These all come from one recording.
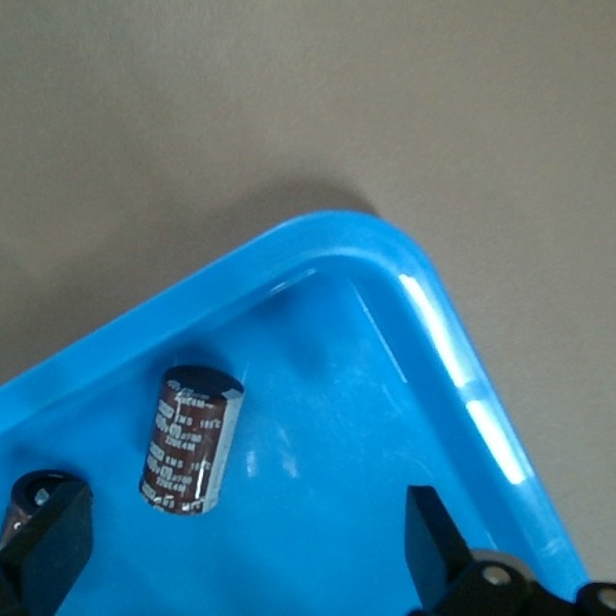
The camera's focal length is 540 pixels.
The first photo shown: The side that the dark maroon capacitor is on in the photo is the left.
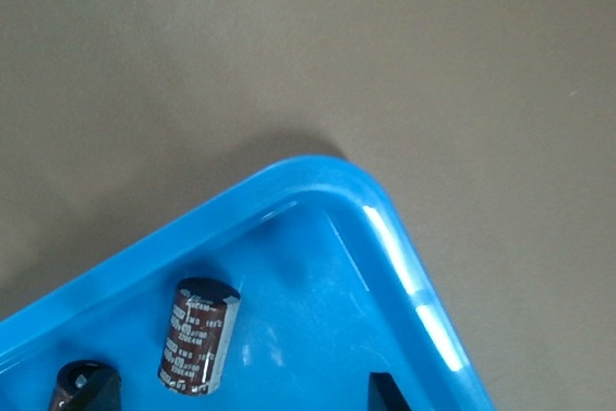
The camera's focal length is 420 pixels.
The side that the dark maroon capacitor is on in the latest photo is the left.
